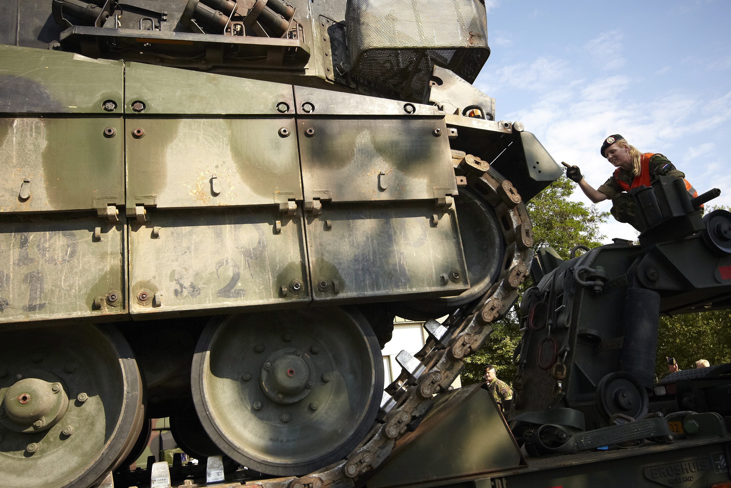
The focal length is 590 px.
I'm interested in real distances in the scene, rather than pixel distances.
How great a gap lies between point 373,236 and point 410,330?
63.7 ft

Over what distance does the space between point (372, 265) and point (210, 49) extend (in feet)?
6.94

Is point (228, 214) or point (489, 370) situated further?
point (489, 370)

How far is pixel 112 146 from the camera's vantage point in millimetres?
3942

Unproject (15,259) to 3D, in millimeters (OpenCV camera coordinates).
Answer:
(-2164, 96, 3682)

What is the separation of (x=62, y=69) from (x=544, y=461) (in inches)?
169

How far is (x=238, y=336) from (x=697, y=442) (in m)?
3.46

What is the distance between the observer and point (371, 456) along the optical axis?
3831 mm

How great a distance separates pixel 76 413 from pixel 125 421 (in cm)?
39

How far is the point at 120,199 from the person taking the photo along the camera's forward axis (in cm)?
386

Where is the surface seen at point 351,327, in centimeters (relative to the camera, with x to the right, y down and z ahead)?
(-10, 62, 442)

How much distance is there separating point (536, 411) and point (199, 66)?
3.99 meters

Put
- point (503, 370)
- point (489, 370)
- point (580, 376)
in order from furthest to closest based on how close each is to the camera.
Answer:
point (503, 370)
point (489, 370)
point (580, 376)

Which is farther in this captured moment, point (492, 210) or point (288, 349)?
point (492, 210)

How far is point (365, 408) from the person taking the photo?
13.8ft

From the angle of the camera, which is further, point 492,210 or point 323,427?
point 492,210

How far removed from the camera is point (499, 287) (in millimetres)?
4684

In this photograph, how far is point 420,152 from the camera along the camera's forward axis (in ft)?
14.8

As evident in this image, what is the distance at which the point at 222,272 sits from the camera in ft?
13.0

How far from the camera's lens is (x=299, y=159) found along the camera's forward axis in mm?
4247

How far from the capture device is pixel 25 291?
3637 millimetres

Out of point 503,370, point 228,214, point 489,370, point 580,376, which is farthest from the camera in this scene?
point 503,370

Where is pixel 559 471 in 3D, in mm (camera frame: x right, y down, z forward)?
(1313, 1537, 3977)
